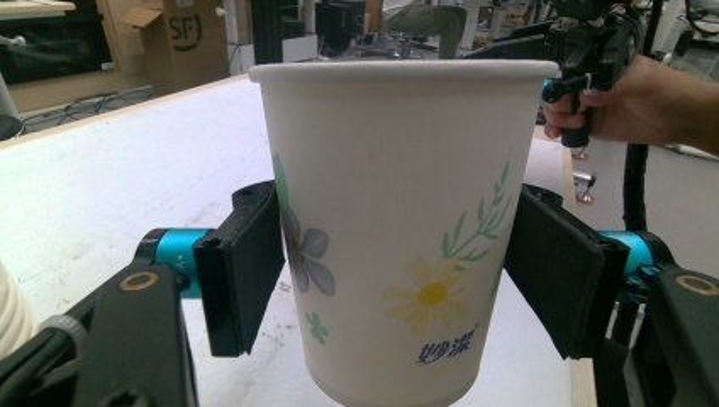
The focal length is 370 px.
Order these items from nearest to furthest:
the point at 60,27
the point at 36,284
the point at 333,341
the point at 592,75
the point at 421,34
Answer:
the point at 333,341, the point at 36,284, the point at 592,75, the point at 60,27, the point at 421,34

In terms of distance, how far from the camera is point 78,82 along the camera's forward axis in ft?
7.198

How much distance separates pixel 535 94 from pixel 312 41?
107.65 inches

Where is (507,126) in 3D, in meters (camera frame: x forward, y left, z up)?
(0.072, -0.029, 0.015)

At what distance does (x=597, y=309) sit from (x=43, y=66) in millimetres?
2798

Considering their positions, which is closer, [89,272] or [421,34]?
[89,272]

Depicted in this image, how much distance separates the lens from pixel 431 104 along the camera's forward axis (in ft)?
0.212

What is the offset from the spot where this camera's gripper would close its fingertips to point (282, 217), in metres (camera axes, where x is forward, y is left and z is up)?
(-0.019, 0.030, 0.003)

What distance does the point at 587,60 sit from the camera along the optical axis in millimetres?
265

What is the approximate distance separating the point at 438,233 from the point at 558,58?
0.299m

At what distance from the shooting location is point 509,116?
2.78 inches

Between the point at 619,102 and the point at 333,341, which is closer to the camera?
the point at 333,341

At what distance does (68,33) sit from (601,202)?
2953 mm

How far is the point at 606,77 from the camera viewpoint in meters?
0.245

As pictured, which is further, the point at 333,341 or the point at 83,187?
the point at 83,187

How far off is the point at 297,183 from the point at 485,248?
0.147 ft

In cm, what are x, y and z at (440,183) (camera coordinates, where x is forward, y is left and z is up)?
(7.1, -1.6, 0.3)

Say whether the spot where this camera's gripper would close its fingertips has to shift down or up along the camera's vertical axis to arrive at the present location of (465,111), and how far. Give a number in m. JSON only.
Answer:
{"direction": "up", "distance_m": 0.023}

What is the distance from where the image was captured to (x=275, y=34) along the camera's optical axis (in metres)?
1.315

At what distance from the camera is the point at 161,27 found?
2.118 meters

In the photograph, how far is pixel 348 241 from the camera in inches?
3.10

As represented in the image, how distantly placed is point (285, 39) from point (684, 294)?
8.305 ft

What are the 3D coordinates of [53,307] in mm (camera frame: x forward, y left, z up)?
(199, 167, -58)

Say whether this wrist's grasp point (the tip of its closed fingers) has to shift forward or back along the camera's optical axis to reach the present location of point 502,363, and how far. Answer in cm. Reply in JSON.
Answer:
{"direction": "forward", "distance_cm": 7.8}

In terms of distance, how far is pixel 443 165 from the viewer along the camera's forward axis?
2.75 inches

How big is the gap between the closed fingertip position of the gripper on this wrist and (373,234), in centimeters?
3.7

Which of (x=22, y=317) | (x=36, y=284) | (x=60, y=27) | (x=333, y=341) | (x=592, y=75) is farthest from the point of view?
(x=60, y=27)
